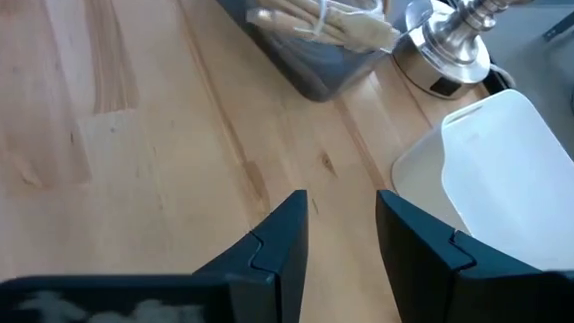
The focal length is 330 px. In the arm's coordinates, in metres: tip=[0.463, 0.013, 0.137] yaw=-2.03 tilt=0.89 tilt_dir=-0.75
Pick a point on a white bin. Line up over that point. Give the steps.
White bin: at (487, 173)
Where the gripper would land: (265, 267)
Gap right in the image ≈ 0.237 m
Gap up in the image ≈ 0.109 m
Image right, in the arm's axes = (cos(yaw), sin(yaw)) = (cos(-2.03), sin(-2.03)) = (-0.443, -0.896)
Image up, in the arm's axes = (-sin(yaw), cos(yaw)) = (0.896, -0.443)
Move = gap right × image right + gap up × image up = 0.237 × (-0.443, -0.896) + 0.109 × (0.896, -0.443) = (-0.007, -0.261) m
Target = tip + move = (0.463, 0.013) + (-0.007, -0.261) = (0.456, -0.248) m
Distance to move = √((-0.007)² + (-0.261)²) = 0.261 m
Lined up to begin with (within 0.02 m)? 0.261 ≥ 0.02, so no
